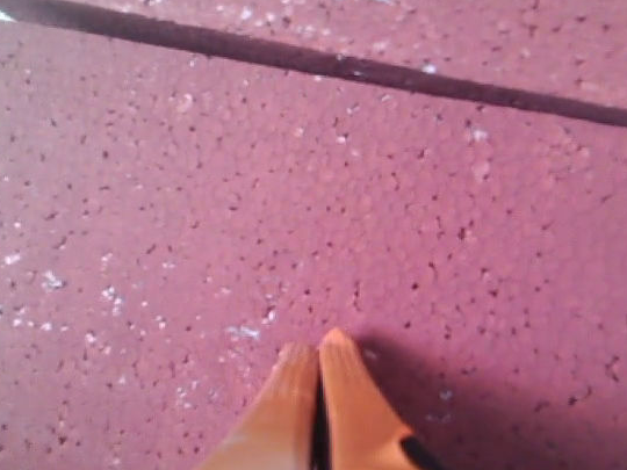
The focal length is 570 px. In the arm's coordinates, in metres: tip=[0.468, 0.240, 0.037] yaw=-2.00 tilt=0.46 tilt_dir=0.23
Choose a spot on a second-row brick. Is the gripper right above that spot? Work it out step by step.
Second-row brick: at (302, 176)
Spot straight below the gripper: (330, 376)
Offset right in the picture ≈ -0.008 m
Offset up in the picture ≈ 0.045 m
Picture right, in the arm's axes = (cos(yaw), sin(yaw)) = (cos(-2.00), sin(-2.00)) = (-0.416, -0.909)
Picture up, in the arm's axes = (-sin(yaw), cos(yaw)) = (0.909, -0.416)
Move = offset right · picture right + offset up · picture up = -0.008 · (-0.416, -0.909) + 0.045 · (0.909, -0.416) = (0.044, -0.011) m
Target = tip + move = (0.468, 0.240) + (0.044, -0.011) = (0.512, 0.229) m
Distance to move = √(0.044² + (-0.011)²) = 0.045 m
Lined up (within 0.02 m)? 0.045 ≥ 0.02, so no
